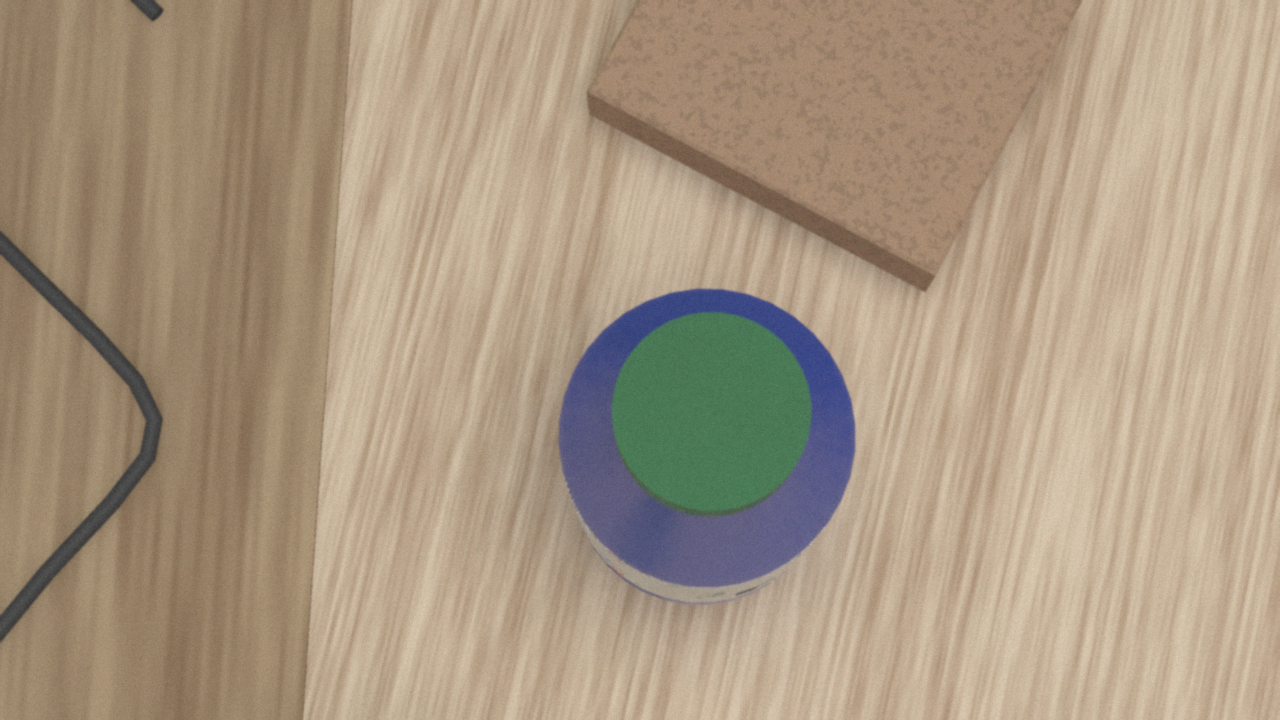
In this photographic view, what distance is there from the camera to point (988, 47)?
20.95 inches

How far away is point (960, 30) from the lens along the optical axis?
0.533 m

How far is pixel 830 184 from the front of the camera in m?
0.529

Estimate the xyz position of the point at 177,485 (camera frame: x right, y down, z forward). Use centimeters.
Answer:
(-8.9, 2.4, 54.3)

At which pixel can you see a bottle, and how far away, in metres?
(705,444), 0.424 metres

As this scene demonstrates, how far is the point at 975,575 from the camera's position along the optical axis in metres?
0.542

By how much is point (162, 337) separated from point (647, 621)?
4.26 inches

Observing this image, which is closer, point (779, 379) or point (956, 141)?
point (779, 379)

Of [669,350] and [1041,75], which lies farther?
[1041,75]

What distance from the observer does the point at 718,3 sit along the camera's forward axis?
534 millimetres

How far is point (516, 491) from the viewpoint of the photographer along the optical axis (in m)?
0.544

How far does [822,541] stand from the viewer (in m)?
0.543

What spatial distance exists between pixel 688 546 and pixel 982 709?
113 mm

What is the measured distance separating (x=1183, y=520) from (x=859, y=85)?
10.4 cm

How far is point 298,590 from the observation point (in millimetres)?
540

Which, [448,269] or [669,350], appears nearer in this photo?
[669,350]

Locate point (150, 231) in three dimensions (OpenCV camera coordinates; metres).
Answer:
(-0.095, -0.025, 0.549)

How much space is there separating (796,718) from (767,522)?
0.102 m
